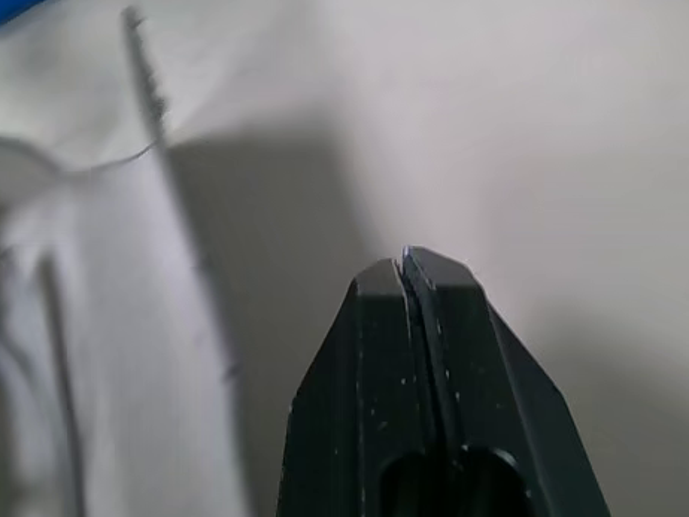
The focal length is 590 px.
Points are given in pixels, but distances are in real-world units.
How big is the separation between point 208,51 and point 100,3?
5.1cm

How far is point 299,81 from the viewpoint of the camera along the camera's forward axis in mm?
161

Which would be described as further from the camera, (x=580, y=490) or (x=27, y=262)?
(x=27, y=262)

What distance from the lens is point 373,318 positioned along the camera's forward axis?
7.3 cm

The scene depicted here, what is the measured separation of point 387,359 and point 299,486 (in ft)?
0.056

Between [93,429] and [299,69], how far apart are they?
106mm

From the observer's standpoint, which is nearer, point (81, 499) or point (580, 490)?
point (580, 490)

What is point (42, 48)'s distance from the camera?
7.47 inches

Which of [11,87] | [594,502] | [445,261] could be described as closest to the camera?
[594,502]

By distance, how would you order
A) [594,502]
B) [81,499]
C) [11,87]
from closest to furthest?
[594,502]
[81,499]
[11,87]

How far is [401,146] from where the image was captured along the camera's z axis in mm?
146

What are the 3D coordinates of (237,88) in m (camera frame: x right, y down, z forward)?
(-0.030, -0.048, 0.164)

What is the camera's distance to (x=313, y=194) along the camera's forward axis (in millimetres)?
146

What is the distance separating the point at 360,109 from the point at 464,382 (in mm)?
103

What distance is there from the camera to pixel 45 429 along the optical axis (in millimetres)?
136

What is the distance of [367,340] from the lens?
70mm

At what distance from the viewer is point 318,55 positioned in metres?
0.163

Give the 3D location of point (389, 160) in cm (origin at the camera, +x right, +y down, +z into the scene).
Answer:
(1.1, -2.4, 14.5)

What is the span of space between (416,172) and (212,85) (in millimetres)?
66

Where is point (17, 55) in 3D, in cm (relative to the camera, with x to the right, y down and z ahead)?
(-10.8, -6.7, 19.1)

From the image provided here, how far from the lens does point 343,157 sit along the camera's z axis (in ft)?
0.487

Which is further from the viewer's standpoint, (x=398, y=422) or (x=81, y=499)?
(x=81, y=499)

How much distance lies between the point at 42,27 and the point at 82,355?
0.392 ft
